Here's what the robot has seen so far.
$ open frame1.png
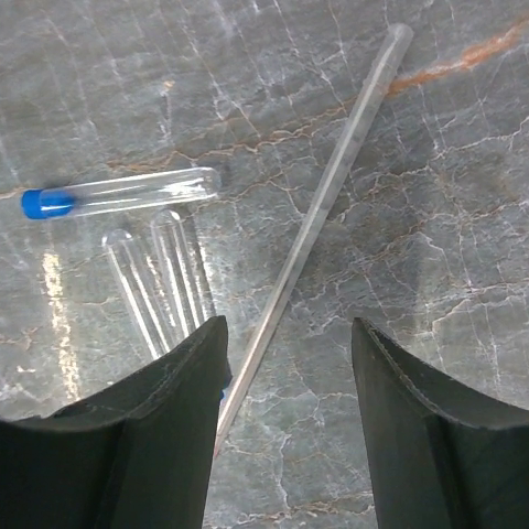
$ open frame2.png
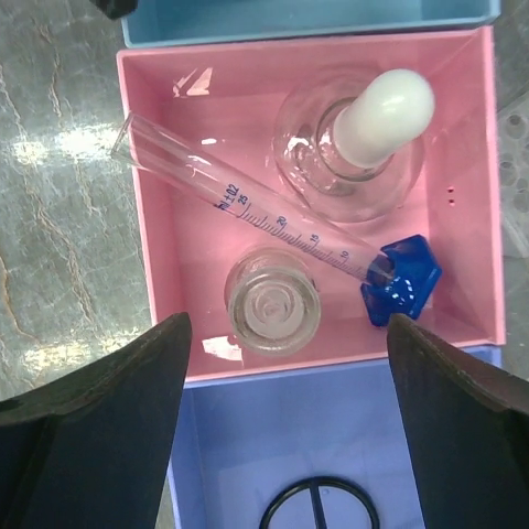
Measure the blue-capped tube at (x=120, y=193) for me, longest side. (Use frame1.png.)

0.08 meters

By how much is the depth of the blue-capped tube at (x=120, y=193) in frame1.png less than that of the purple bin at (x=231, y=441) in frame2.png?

0.10 meters

